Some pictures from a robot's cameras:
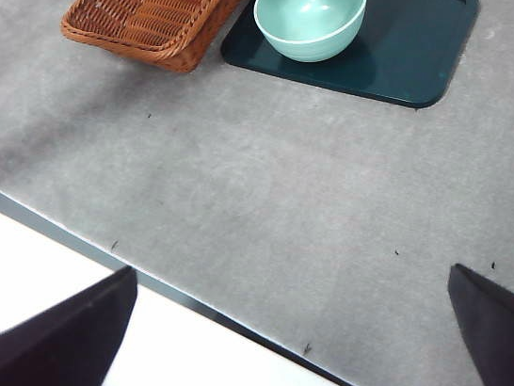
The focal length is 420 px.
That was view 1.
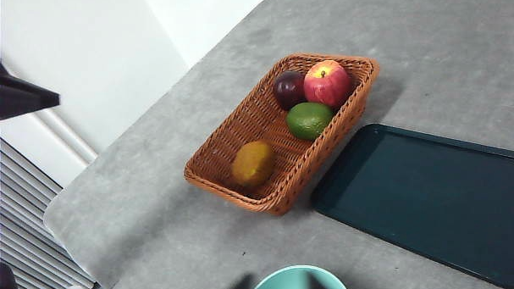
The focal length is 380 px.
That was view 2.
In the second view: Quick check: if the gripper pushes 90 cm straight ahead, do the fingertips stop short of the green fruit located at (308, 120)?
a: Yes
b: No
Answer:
b
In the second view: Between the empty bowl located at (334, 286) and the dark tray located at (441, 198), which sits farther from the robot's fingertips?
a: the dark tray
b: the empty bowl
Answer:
a
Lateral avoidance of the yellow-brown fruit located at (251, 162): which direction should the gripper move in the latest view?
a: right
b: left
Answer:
a
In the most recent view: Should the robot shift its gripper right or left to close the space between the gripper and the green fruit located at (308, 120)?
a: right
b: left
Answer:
a
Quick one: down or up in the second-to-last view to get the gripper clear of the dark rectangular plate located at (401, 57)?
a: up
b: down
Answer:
b
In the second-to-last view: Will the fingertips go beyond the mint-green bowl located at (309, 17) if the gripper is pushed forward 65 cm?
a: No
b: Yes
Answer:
b
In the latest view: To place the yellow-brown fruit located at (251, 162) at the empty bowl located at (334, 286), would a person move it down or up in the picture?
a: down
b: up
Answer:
a
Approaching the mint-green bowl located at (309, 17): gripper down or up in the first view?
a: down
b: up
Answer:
b
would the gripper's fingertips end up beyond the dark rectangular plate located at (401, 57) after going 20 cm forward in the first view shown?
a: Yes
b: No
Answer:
b
